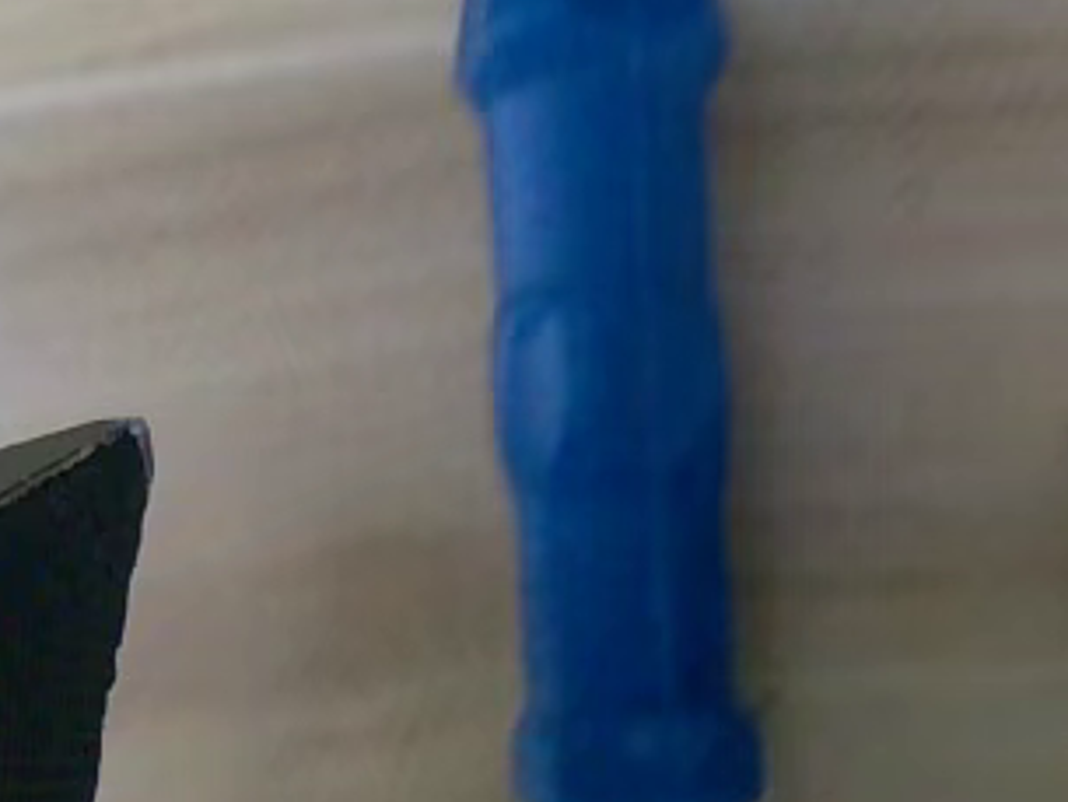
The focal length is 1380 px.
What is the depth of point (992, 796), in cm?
9.8
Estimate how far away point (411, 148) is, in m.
0.124
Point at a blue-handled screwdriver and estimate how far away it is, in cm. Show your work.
Location: (590, 302)
Endpoints: (498, 448), (725, 435)
Size in pixels = √((725 − 498)² + (448 − 435)²) = 227 px
True size ≈ 1.7 cm
Distance from the camera = focal length × true size ÷ size in pixels = 1380 × 1.7 ÷ 227 = 10.3 cm
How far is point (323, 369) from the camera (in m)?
0.121
